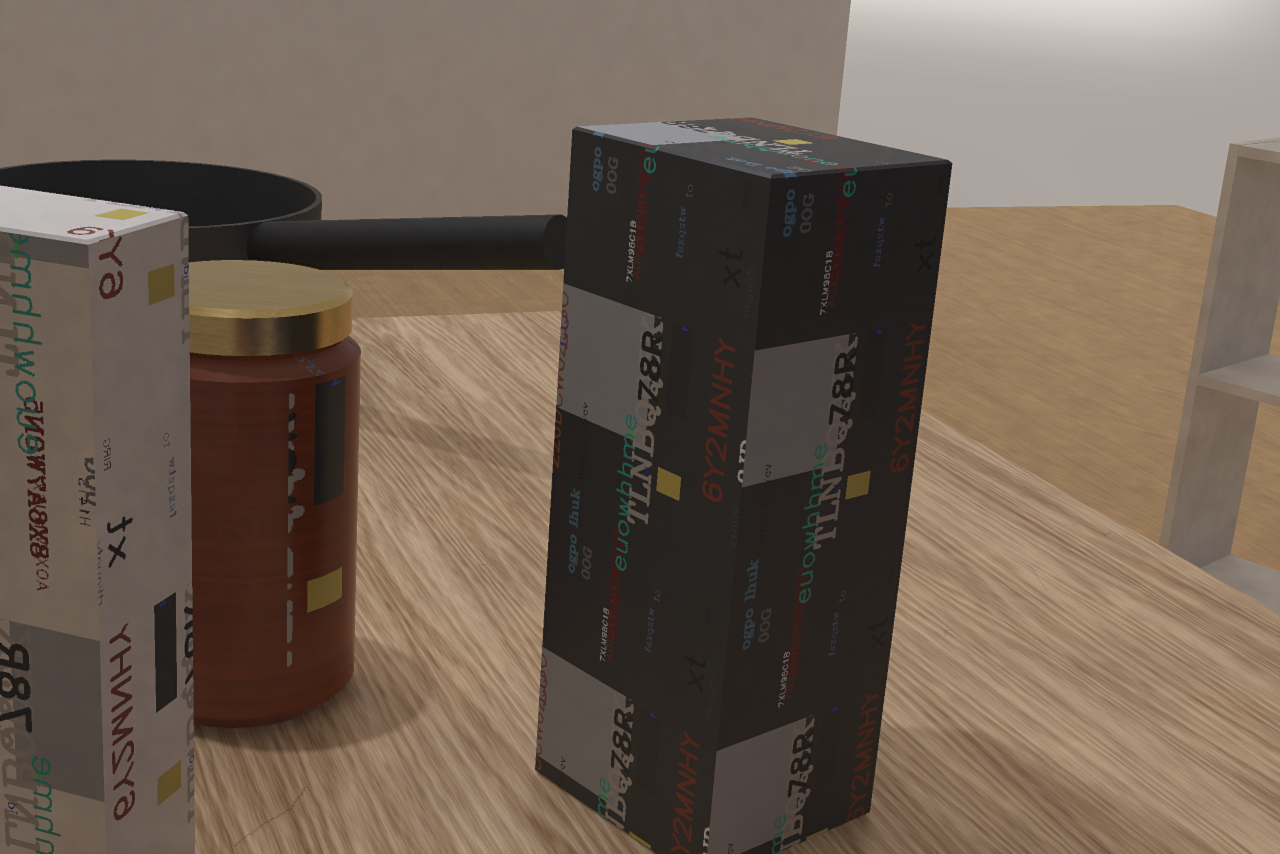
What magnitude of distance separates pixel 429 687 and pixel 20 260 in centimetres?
23.6

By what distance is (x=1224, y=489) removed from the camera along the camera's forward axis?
2117 millimetres

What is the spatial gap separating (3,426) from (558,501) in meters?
0.158

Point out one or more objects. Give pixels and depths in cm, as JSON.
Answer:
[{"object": "jar", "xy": [271, 489], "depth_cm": 49.8}]

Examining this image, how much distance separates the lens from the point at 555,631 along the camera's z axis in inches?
19.42

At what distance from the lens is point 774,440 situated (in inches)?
16.85

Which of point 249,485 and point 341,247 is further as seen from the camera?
point 341,247

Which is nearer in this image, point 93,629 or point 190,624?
point 93,629

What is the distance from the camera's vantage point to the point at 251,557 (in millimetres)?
502

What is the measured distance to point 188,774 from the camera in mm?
436

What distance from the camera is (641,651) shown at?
1.525ft

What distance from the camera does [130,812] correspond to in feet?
1.352

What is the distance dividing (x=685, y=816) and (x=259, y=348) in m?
0.176

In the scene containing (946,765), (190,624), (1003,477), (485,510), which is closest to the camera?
(190,624)

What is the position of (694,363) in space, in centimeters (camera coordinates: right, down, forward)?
(1.4, -1.6, 43.1)

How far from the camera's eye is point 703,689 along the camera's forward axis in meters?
0.448

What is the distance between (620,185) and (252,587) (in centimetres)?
16.7

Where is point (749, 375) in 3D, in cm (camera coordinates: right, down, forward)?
(2.7, -1.2, 41.7)
